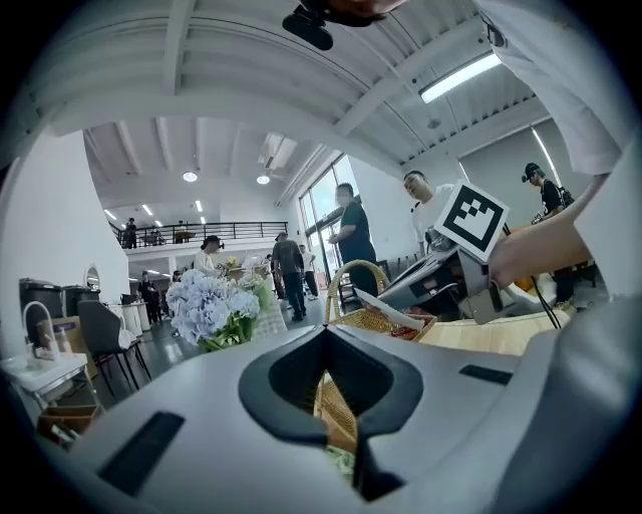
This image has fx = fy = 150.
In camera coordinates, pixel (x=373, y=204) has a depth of 354.7 cm.
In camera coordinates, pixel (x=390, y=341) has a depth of 7.4 cm.
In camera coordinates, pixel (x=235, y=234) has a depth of 487.6 cm.
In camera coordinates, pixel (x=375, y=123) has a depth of 163.8 cm.
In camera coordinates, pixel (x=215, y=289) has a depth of 18.7 cm.
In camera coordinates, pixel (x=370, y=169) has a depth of 346.1 cm.
